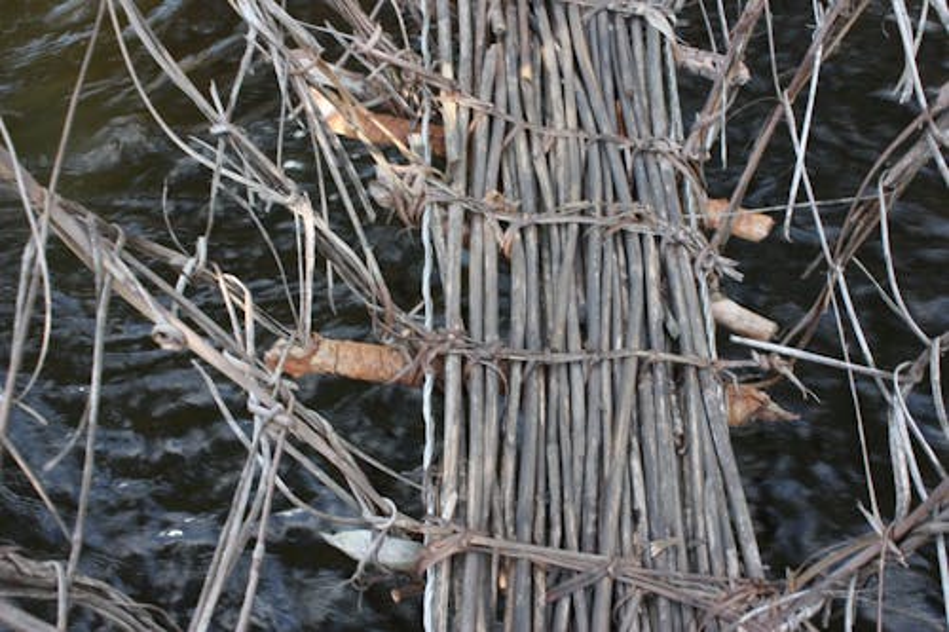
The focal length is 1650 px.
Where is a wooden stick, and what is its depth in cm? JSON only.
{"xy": [344, 361], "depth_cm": 276.0}
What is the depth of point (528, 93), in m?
3.089
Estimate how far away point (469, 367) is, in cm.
269.2
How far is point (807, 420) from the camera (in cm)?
337.5
